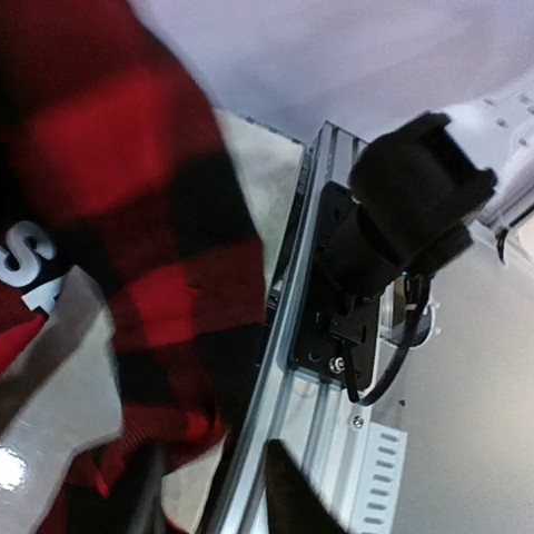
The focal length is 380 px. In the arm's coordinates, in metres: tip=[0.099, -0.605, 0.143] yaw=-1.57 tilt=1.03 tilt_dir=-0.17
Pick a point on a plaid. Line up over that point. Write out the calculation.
Plaid: at (141, 216)
Going straight down, the gripper lands at: (151, 468)
Offset right in the picture ≈ -0.025 m
Offset up in the picture ≈ 0.112 m
Picture right, in the arm's axes = (cos(yaw), sin(yaw)) = (cos(-1.57), sin(-1.57)) = (0.001, -1.000)
Picture up, in the arm's axes = (-sin(yaw), cos(yaw)) = (1.000, 0.001)
Move = offset right × picture right + offset up × picture up = -0.025 × (0.001, -1.000) + 0.112 × (1.000, 0.001) = (0.112, 0.025) m
Goal = tip + move = (0.099, -0.605) + (0.112, 0.025) = (0.211, -0.580) m
Length of the move = √(0.112² + 0.025²) = 0.115 m
Lined up to begin with (within 0.02 m)? 0.115 ≥ 0.02, so no
